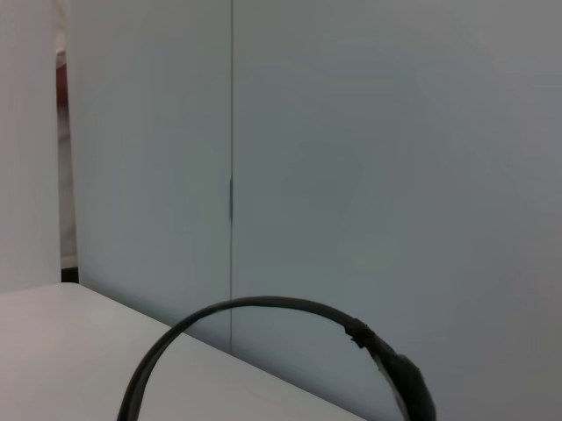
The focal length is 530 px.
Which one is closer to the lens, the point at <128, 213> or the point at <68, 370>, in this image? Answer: point at <68, 370>
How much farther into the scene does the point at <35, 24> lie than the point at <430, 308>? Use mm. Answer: 329
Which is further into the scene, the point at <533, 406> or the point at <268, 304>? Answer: point at <268, 304>
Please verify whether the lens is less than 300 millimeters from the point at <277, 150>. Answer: no
